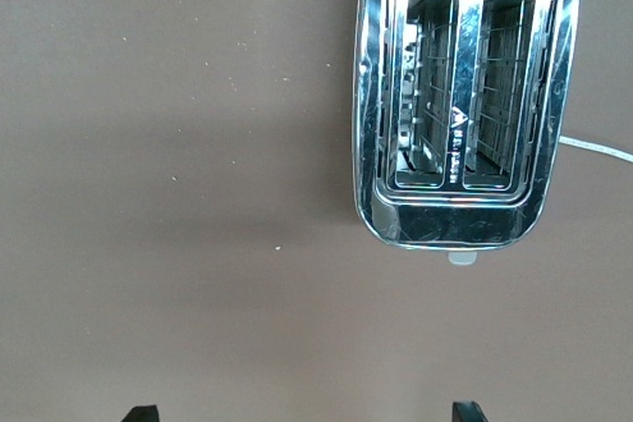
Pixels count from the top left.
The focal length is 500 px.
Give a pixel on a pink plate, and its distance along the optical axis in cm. not found
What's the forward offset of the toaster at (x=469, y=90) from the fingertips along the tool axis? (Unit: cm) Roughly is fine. about 21 cm
